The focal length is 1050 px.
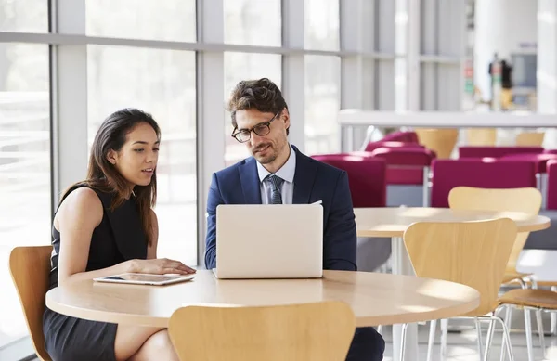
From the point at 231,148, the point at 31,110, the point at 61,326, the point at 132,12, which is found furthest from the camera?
the point at 231,148

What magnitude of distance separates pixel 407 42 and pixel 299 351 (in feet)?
41.8

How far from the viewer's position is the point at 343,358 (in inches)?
97.7

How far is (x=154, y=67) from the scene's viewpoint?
261 inches

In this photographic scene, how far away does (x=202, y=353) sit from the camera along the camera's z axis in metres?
2.43

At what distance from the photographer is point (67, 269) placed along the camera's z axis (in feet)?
11.3

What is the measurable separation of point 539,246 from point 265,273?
478 centimetres

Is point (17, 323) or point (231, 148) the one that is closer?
point (17, 323)

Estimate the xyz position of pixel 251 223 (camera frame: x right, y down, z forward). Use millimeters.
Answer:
(-80, 124, 3053)

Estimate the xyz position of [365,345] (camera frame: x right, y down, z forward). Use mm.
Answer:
(285, 543, 3445)

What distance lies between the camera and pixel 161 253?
265 inches

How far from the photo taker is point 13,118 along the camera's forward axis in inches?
191

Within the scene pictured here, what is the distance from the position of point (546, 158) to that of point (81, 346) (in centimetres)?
628

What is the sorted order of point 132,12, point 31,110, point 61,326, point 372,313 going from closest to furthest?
point 372,313 → point 61,326 → point 31,110 → point 132,12

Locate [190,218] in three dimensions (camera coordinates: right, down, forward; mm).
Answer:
(-602, 261, 7195)

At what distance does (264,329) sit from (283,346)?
0.06 m

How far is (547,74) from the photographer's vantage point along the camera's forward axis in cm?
2005

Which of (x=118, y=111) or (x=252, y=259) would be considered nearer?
(x=252, y=259)

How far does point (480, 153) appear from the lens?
9.77 meters

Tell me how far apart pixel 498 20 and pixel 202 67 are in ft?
83.8

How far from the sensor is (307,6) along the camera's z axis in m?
9.62

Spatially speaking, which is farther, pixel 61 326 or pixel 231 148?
pixel 231 148

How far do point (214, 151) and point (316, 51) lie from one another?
2359mm
